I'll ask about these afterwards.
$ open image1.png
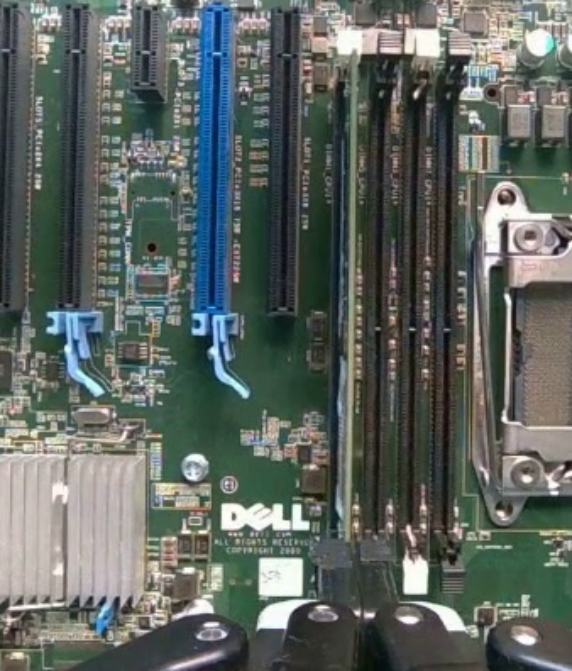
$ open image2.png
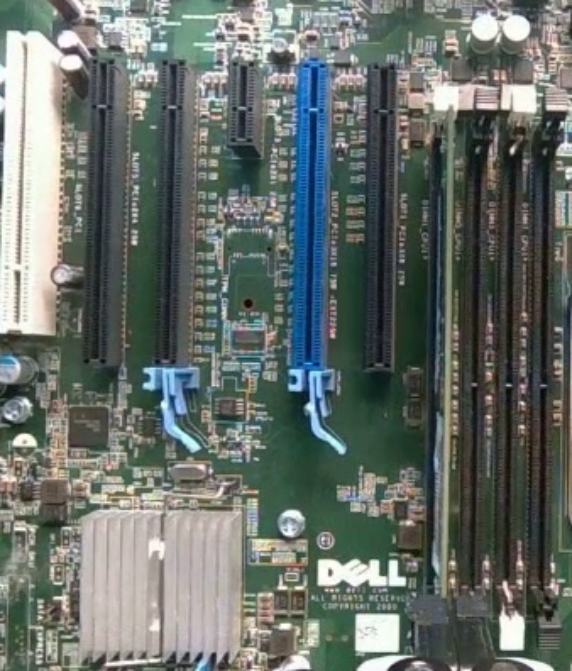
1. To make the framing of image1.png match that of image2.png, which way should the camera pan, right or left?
left
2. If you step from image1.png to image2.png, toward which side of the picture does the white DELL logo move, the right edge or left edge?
right edge
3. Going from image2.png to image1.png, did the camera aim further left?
no
